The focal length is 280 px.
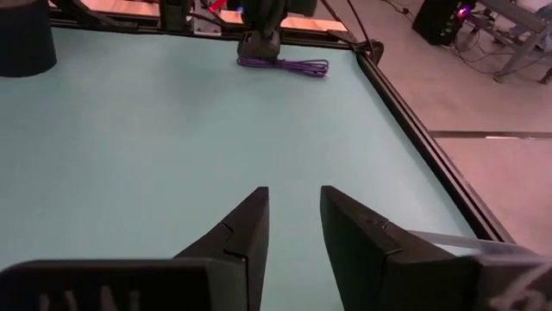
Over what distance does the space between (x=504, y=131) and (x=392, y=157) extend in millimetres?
2275

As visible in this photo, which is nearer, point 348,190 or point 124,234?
point 124,234

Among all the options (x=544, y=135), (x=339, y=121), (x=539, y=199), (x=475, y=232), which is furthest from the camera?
(x=544, y=135)

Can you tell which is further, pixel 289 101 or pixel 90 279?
pixel 289 101

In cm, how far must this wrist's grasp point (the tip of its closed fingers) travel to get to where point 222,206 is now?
20.2

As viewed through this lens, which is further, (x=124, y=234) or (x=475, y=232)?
(x=475, y=232)

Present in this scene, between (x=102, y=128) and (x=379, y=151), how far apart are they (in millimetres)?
372

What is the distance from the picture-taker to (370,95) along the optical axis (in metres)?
0.505

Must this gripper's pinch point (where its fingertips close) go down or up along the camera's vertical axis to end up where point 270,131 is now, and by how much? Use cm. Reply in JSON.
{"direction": "up", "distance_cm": 5.1}

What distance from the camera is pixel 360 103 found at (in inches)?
18.96

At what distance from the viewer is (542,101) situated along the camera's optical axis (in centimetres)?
248.9

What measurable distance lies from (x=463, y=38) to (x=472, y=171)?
2.179 meters

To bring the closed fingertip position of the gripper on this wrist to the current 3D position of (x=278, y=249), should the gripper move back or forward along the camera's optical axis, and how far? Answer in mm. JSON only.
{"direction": "forward", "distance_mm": 166}

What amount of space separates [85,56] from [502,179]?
6.973 ft

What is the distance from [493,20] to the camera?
115.60 inches

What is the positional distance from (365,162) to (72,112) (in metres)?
0.392

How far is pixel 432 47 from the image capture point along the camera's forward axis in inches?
118.07

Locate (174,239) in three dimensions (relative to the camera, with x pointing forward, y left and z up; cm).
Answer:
(26.4, 9.4, -8.0)

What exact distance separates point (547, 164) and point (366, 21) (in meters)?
2.284

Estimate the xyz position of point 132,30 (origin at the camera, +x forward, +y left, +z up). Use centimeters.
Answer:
(51.6, 26.4, 23.2)

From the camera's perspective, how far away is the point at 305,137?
1.301 ft

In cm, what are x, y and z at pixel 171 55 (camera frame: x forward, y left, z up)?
(49.0, 18.1, 17.5)

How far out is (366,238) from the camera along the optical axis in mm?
66

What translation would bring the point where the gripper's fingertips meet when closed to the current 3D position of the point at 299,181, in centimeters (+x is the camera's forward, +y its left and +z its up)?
(23.0, -2.1, -1.4)

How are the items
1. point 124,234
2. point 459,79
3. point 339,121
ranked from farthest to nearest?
point 459,79 → point 339,121 → point 124,234

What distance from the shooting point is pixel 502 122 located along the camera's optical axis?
7.041ft

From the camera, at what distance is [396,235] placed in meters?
0.066
